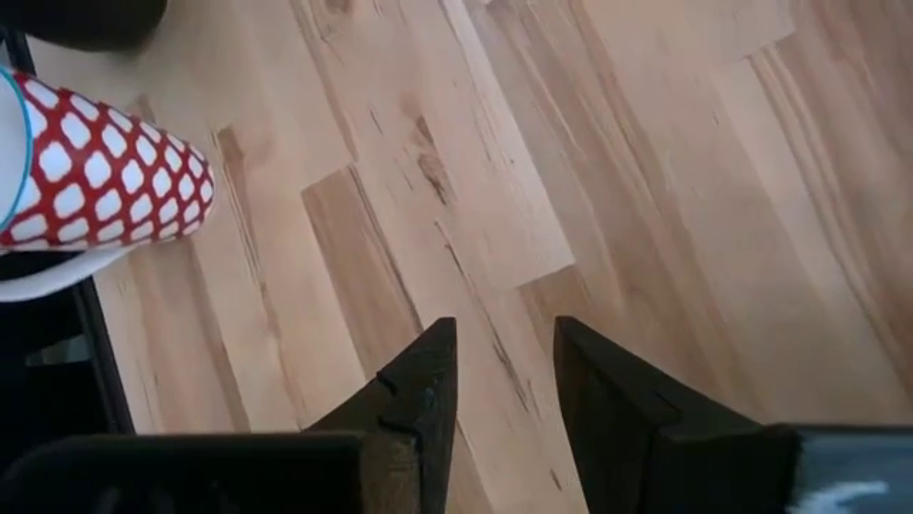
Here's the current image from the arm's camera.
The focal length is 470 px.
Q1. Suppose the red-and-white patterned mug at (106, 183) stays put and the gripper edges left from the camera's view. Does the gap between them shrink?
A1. yes

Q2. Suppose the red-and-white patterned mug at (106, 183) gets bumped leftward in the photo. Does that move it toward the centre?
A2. no

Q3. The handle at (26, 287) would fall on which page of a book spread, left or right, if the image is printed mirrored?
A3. right

